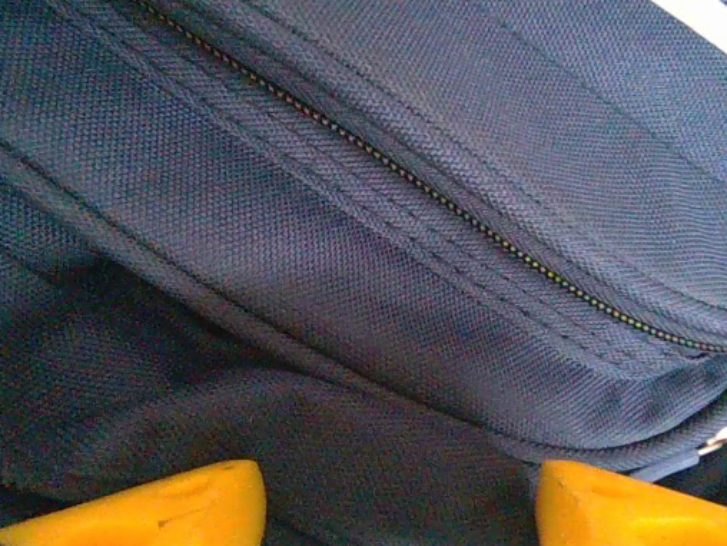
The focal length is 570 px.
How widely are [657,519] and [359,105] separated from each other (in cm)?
7.0

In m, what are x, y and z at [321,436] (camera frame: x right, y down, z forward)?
(-0.007, 0.028, 0.098)

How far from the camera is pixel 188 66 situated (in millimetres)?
86

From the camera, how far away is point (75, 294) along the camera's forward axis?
0.095 metres

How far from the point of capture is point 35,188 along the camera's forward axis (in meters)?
0.086

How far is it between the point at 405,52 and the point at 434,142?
0.58 inches

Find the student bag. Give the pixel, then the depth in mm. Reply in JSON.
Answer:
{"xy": [404, 366], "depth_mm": 101}

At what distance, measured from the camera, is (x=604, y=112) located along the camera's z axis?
0.099 metres

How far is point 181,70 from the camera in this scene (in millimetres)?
86

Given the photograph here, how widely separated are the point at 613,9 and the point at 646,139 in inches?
0.93

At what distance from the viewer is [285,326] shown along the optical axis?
0.317 ft

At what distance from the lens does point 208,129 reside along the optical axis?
0.090 meters

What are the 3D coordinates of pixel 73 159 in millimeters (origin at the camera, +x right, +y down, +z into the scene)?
(-43, -17, 86)

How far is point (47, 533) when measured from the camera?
6.7 cm

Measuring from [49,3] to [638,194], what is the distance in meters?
0.100
